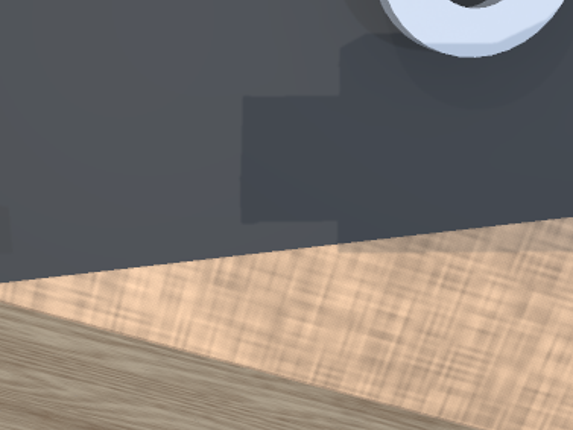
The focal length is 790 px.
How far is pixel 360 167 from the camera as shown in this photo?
0.960 ft

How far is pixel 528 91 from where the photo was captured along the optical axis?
28.8 centimetres

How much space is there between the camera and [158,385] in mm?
1346

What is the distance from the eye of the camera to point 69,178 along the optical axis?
290 mm

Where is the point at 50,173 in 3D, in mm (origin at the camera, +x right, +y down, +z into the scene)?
(-87, -15, 289)

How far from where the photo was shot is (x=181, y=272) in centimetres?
30.2

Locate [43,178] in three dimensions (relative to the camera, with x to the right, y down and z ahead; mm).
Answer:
(-90, -13, 290)

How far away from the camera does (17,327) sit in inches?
51.58

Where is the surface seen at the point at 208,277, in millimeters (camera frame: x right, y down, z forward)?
(-30, 24, 303)

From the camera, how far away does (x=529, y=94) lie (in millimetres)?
288

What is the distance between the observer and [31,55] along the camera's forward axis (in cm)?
27.9

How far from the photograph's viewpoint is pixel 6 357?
132.4 cm
